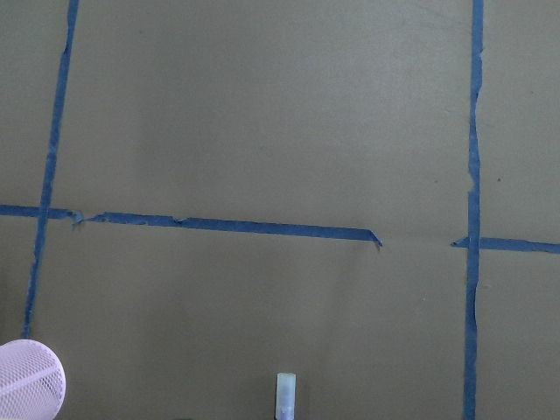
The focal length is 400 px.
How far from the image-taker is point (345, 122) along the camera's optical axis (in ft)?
1.241

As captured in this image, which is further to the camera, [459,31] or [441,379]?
[459,31]

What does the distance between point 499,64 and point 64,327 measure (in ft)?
1.540

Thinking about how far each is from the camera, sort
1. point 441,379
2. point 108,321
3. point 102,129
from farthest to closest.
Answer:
point 102,129 > point 108,321 > point 441,379

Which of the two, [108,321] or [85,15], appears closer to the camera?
[108,321]

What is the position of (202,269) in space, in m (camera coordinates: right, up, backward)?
(-0.072, -0.055, -0.369)

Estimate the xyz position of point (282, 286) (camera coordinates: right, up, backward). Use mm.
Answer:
(1, -70, -362)

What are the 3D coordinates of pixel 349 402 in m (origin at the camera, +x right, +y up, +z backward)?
(0.058, -0.165, -0.345)

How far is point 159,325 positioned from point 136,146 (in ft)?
0.557

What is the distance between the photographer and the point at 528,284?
1.144 ft

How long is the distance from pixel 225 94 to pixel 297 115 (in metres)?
0.073

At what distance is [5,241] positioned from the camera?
0.384 m

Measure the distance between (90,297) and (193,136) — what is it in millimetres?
178

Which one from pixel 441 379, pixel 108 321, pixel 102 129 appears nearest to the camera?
pixel 441 379

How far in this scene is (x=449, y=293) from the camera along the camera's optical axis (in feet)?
1.154

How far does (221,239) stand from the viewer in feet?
1.218

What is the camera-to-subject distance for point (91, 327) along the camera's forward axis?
1.207ft

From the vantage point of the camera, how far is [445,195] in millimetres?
363

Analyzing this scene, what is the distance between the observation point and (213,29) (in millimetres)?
399

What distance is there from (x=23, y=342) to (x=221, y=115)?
0.900 feet

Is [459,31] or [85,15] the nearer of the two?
[459,31]

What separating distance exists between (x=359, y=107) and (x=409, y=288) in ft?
0.562

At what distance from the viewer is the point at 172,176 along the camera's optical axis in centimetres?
38.2
